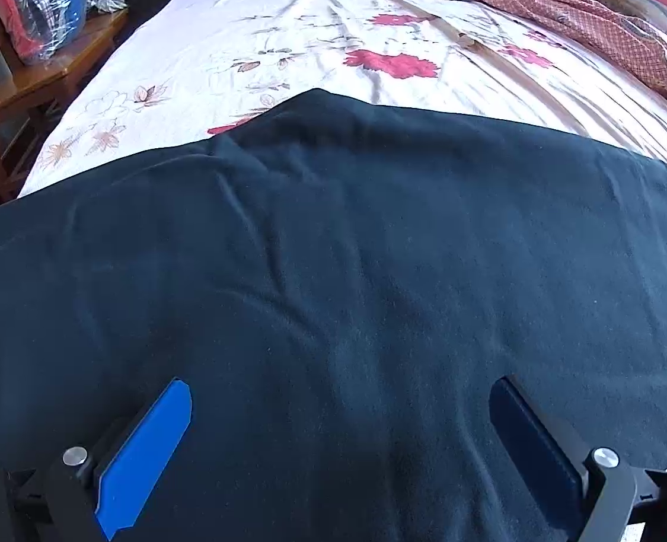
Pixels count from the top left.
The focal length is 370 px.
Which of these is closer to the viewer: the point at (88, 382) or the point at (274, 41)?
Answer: the point at (88, 382)
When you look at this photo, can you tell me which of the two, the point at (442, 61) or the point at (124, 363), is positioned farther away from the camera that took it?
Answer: the point at (442, 61)
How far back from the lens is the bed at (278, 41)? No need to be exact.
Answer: 39 centimetres
